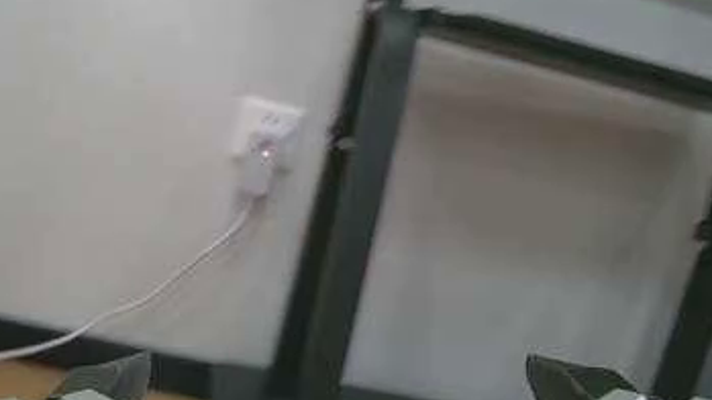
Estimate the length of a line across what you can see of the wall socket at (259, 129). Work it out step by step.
Real span ≈ 8.8 cm
Edge pixels: (236, 124), (299, 140)
Span in the image = √((299 - 236)² + (140 - 124)²) = 65 px
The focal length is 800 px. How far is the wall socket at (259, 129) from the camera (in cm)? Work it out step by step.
Depth = focal length · real span / span in the image = 800 · 8.8 / 65 = 108.3 cm
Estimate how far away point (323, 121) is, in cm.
108.3
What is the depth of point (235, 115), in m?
1.07
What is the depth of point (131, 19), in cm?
104.4
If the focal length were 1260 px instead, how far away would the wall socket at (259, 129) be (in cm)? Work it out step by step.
Depth = focal length · real span / span in the image = 1260 · 8.8 / 65 = 170.6 cm
